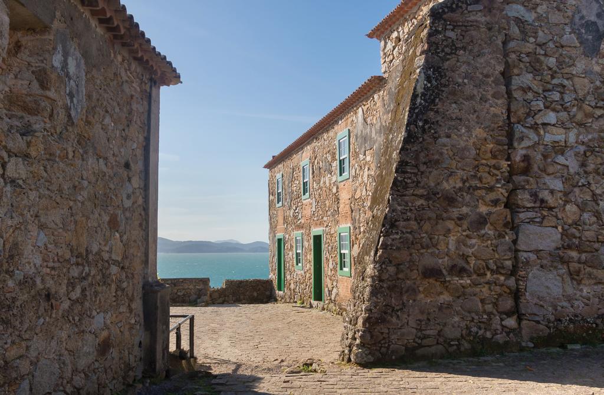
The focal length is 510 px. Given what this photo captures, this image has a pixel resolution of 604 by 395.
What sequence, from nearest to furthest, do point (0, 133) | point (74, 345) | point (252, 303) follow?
point (0, 133), point (74, 345), point (252, 303)

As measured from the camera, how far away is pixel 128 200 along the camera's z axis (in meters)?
6.00

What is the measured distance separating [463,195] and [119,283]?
4.62 m

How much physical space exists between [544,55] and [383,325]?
4.55 m

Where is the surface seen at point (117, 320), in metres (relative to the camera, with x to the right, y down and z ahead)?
(-2.00, 1.34, 5.56)

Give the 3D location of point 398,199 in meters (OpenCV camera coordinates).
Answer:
(1.31, 0.03, 6.95)

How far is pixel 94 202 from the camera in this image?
5.05m

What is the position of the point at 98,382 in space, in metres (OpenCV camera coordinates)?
(-1.98, 1.80, 4.96)

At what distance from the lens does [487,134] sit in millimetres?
7262

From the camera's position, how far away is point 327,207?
51.0 ft

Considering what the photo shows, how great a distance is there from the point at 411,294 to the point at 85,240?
4116 mm

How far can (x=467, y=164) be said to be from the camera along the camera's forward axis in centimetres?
718

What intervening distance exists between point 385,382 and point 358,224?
738cm

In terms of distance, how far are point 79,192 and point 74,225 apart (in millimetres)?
320

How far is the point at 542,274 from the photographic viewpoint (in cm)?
704

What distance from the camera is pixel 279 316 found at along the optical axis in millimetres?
14805

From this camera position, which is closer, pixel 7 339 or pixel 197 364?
pixel 7 339

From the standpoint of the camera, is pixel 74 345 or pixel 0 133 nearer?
pixel 0 133

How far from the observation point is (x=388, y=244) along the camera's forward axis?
6840 millimetres

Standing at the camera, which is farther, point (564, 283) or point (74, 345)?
point (564, 283)

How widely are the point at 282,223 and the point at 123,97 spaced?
49.4ft

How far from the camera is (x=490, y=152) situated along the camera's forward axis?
7250 mm

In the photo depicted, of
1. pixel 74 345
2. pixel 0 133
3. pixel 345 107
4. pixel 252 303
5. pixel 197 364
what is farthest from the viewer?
pixel 252 303
